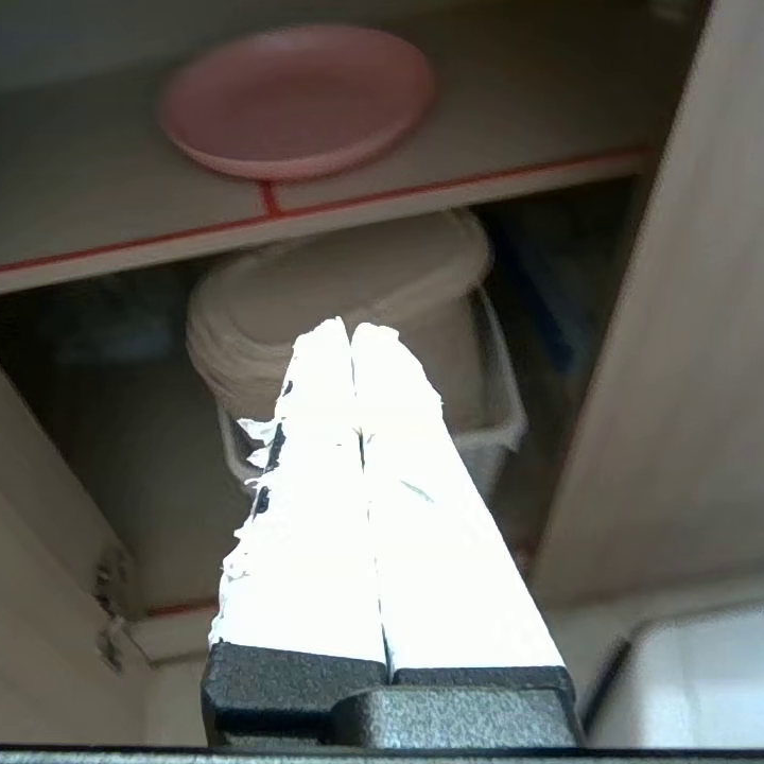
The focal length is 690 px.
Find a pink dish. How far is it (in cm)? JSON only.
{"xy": [298, 97], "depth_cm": 52.4}
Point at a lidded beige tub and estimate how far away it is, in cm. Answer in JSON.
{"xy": [345, 287], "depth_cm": 52.8}
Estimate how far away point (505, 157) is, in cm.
45.2
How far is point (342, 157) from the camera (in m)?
0.448
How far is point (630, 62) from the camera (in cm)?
50.6
